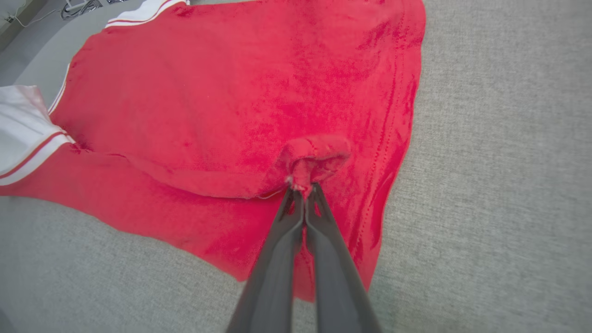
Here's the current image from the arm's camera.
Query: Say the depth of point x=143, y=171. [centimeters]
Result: Somewhere near 18.4 cm.
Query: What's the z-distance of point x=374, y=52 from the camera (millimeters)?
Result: Close to 164 mm.
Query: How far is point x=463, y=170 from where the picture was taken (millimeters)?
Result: The camera is 128 mm from point x=463, y=170.
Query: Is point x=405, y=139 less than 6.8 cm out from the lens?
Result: Nope
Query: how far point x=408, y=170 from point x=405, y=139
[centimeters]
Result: Around 1.9 cm, point to point.
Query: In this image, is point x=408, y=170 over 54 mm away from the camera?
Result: Yep
